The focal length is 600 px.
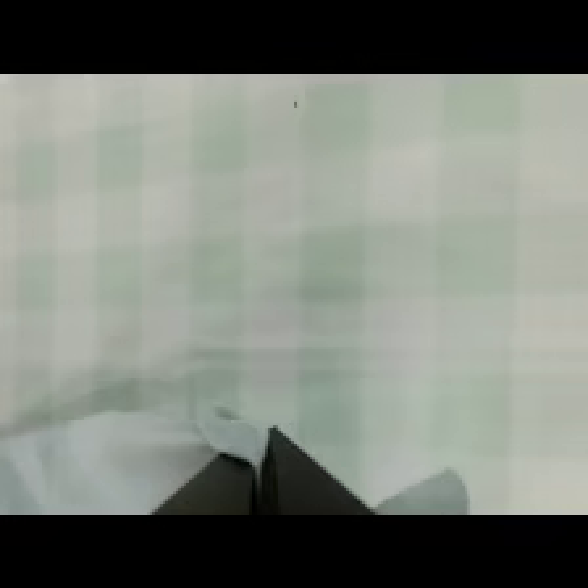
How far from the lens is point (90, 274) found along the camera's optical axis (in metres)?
0.44

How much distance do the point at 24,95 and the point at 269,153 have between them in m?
0.21

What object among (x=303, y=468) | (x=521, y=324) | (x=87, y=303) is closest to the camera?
(x=303, y=468)

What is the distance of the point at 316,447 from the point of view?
358 millimetres

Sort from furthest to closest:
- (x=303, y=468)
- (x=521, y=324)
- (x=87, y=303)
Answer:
(x=87, y=303), (x=521, y=324), (x=303, y=468)

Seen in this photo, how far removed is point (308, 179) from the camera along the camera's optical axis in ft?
1.19

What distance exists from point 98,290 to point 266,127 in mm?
166

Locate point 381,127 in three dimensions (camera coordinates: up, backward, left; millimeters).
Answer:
(114, -343, -72)

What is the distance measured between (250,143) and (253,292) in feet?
0.31

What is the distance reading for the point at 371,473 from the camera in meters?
0.34

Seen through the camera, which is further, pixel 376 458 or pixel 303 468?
pixel 376 458

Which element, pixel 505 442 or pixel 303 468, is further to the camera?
pixel 505 442

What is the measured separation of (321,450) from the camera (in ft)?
1.17

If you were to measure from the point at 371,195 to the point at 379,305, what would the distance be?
64mm

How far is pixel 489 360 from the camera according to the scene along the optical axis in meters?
0.32

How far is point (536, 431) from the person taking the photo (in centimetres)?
30.4

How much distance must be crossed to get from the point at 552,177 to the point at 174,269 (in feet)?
0.76

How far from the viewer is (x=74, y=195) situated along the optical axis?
44.4 centimetres

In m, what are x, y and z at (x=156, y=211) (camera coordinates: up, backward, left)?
(0.079, -0.412, 0.068)

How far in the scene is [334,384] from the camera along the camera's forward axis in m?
0.35

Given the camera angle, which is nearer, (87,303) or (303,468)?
(303,468)

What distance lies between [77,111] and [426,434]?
0.33 meters

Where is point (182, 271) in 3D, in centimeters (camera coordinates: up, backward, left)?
(3.7, -40.2, 4.9)
